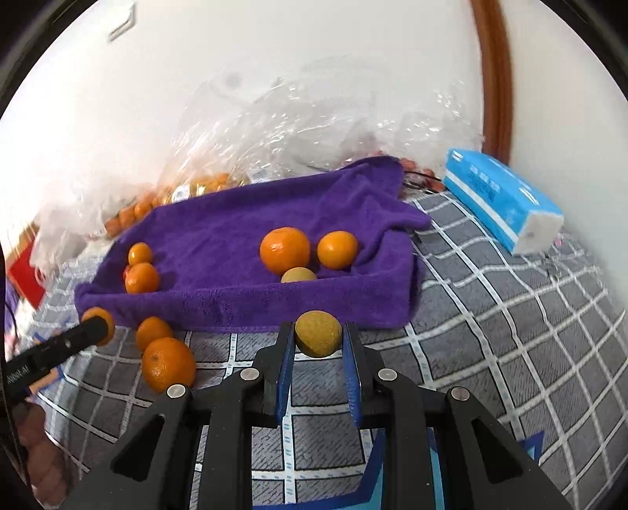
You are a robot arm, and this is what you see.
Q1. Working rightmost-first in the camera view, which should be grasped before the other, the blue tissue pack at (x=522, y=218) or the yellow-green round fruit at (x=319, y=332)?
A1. the blue tissue pack

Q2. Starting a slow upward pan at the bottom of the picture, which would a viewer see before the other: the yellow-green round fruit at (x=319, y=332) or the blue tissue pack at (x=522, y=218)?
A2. the yellow-green round fruit

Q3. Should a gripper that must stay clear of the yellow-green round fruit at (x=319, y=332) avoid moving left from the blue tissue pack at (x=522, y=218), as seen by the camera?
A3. yes

